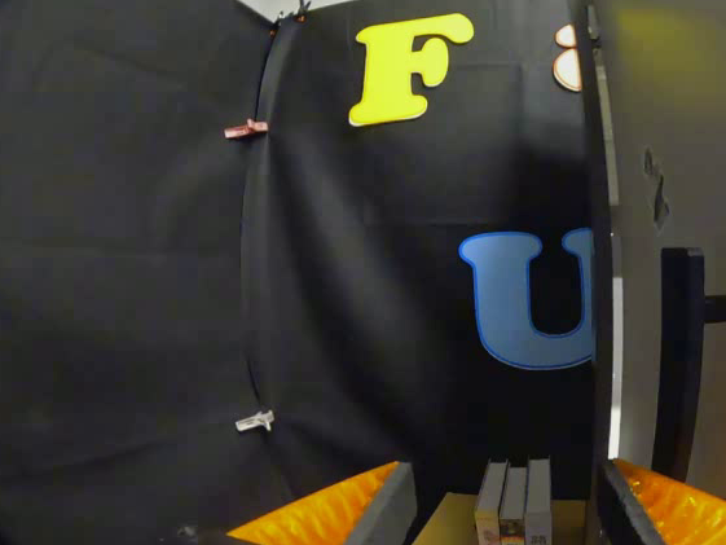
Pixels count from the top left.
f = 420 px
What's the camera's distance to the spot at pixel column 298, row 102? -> The spot at pixel column 298, row 102 sits about 951 mm away.
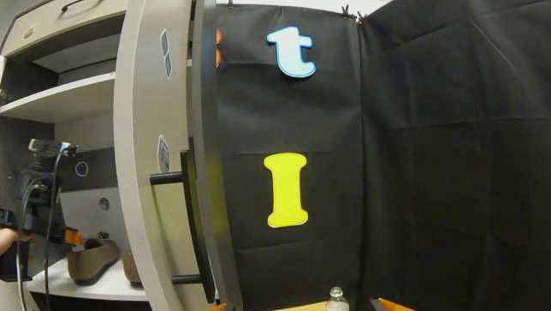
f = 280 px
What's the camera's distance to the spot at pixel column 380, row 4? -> The spot at pixel column 380, row 4 sits about 1274 mm away.
